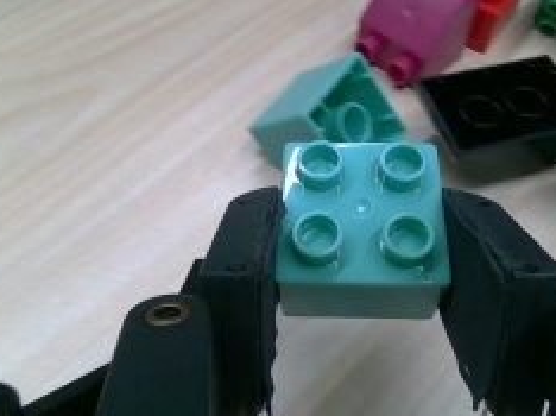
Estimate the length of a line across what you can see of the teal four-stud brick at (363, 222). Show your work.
Actual size ≈ 3.9 cm
Opposite edges: (363, 143), (363, 317)
Size in the image = 317 − 143 = 174 px
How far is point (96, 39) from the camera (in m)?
0.21
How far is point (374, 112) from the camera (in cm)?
17.0
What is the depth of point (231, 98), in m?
0.19
